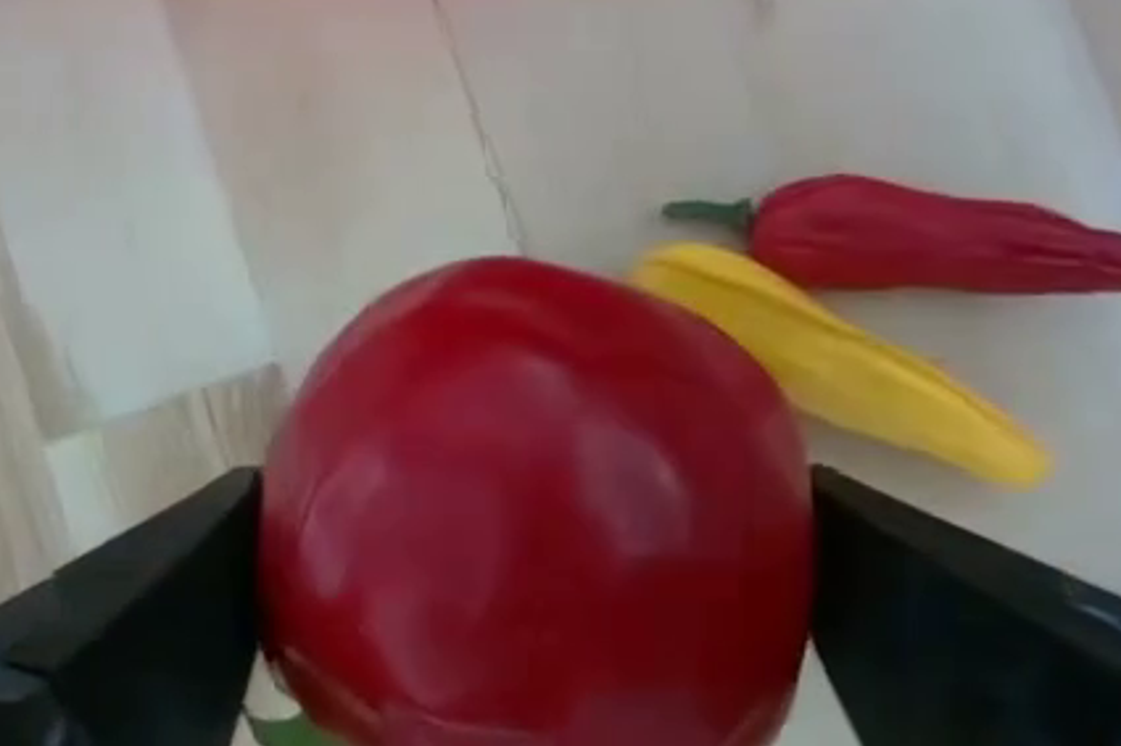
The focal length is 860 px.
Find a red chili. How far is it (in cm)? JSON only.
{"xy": [850, 233], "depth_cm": 12.5}
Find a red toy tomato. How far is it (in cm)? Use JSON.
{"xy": [539, 510], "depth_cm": 7.5}
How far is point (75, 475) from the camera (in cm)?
14.4
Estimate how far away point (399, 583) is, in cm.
7.6
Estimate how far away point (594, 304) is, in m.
0.08
